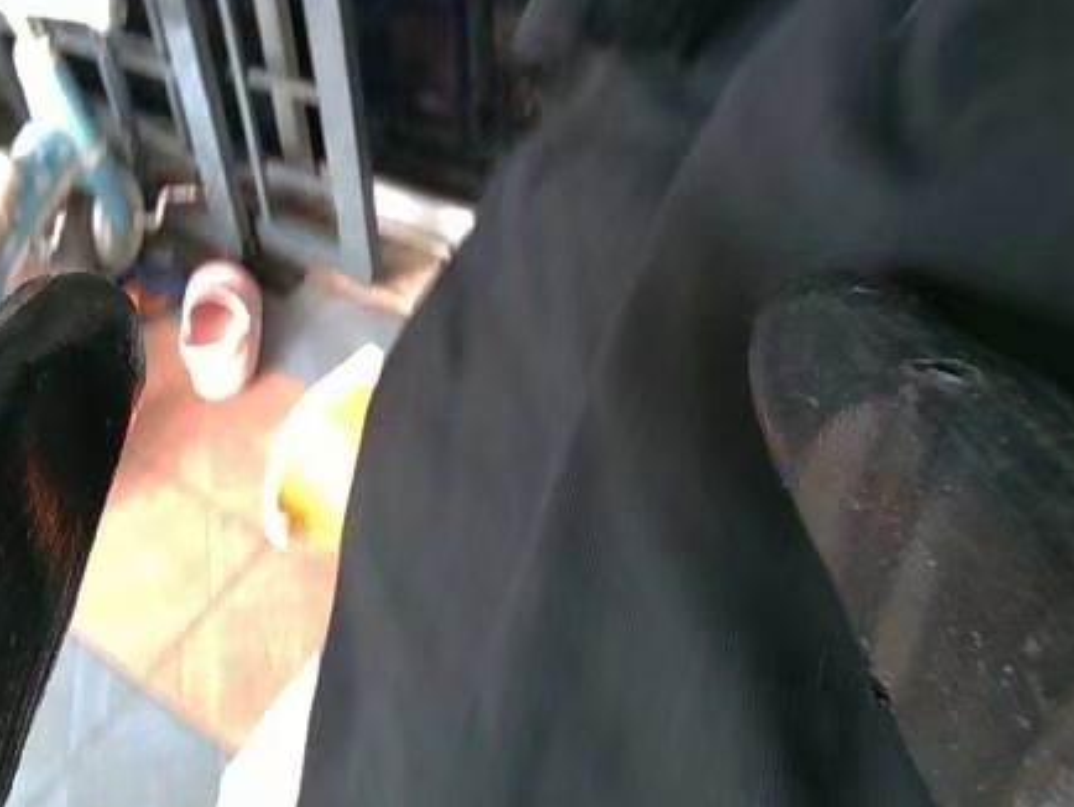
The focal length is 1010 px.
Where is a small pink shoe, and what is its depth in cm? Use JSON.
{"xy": [221, 313], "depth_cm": 117.6}
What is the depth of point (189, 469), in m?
1.091
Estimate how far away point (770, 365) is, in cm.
9.5
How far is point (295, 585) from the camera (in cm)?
98.3
